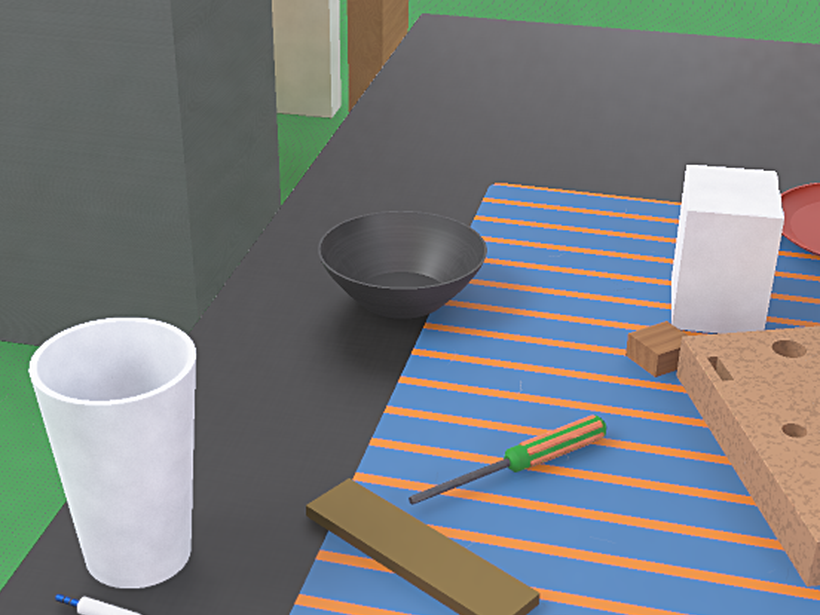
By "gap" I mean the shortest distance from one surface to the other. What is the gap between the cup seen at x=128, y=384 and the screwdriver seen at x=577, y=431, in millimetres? 111
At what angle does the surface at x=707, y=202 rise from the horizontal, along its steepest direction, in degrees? 1
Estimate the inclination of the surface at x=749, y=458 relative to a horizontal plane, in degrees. 90
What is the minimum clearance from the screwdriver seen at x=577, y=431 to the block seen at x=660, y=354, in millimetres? 71
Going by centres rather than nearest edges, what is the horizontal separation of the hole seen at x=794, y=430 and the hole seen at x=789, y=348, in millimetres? 84
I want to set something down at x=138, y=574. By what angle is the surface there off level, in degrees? 84
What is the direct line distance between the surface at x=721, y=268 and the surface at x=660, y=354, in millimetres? 74
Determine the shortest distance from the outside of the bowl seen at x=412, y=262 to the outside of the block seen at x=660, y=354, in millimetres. 103
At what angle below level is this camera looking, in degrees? 30
